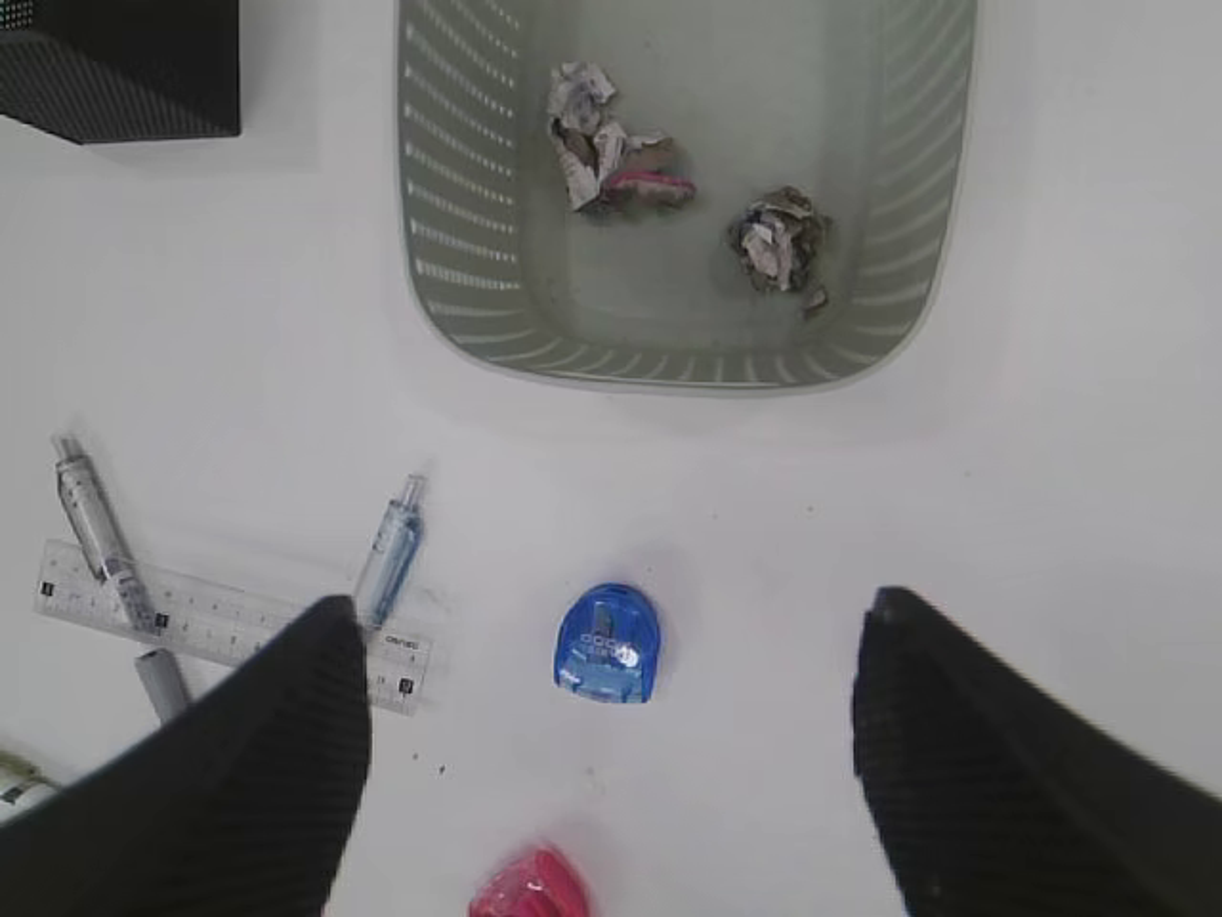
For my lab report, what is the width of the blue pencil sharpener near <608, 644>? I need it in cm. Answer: 3.5cm.
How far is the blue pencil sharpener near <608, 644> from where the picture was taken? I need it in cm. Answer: 33.2cm.
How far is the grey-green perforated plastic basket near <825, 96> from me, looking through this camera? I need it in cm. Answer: 33.5cm.
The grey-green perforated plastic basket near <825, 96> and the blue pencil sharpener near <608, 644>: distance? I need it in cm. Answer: 20.9cm.
